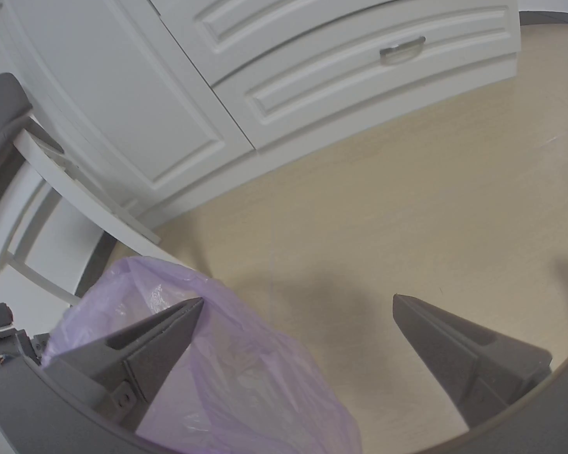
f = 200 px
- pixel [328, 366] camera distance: 9.1 in
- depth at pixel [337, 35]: 10.5 in
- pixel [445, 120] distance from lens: 12.8 in
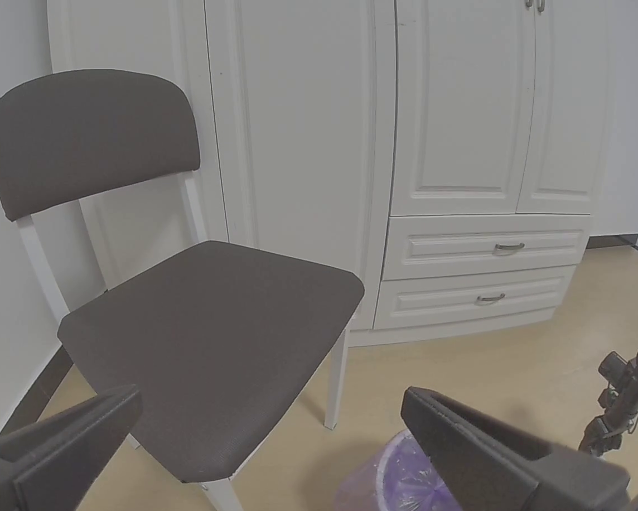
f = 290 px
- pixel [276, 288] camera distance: 17.4 in
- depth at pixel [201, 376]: 11.1 in
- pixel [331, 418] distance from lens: 25.2 in
